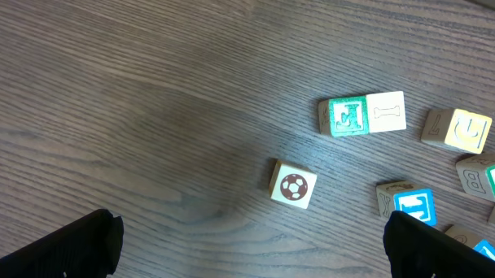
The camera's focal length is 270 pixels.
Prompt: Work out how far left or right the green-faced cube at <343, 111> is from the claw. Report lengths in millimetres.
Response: 79 millimeters right

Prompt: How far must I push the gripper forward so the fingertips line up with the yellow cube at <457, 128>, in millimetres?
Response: 118 millimeters

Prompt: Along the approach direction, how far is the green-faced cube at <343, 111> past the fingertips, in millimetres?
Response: 124 millimeters

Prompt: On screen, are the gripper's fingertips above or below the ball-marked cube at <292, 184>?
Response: Below

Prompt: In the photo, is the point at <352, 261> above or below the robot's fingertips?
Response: Below

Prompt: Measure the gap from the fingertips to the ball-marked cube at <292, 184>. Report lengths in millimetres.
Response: 123 millimeters

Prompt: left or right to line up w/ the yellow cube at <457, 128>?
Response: Right

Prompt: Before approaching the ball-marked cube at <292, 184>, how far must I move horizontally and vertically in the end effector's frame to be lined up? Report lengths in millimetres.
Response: 40 millimeters right; 57 millimeters down

